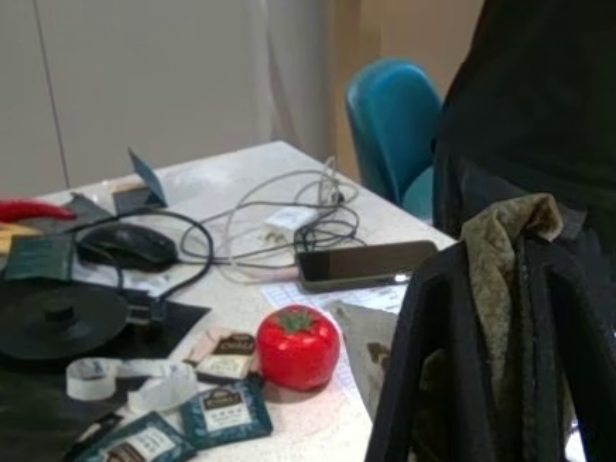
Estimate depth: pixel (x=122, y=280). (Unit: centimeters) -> 110.2 cm
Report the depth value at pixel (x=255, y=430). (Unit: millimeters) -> 807 mm
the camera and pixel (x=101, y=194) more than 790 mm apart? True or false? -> true
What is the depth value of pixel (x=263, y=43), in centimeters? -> 260.5 cm
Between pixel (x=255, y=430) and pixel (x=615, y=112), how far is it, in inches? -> 24.5 in
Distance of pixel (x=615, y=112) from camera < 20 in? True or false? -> false
